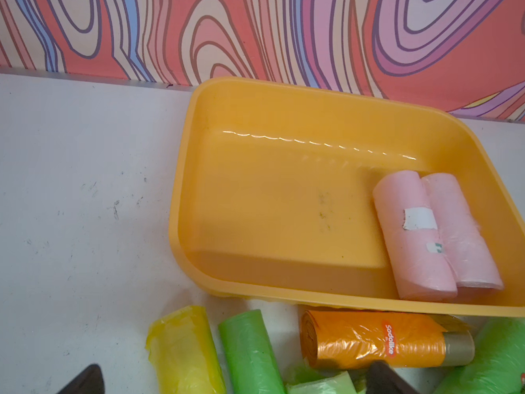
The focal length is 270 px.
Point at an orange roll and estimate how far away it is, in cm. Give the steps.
Pixel: (347, 340)
Opposite edges: (300, 339), (473, 342)
Size in pixels = √((473 − 300)² + (342 − 339)²) = 173 px
True size ≈ 15.1 cm
Distance = focal length × true size ÷ size in pixels = 270 × 15.1 ÷ 173 = 23.6 cm
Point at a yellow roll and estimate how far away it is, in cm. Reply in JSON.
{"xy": [179, 338], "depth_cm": 20.2}
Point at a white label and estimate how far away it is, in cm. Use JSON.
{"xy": [418, 217], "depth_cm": 28.3}
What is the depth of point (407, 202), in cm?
29.5
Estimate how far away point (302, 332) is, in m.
0.26
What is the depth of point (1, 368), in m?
0.22
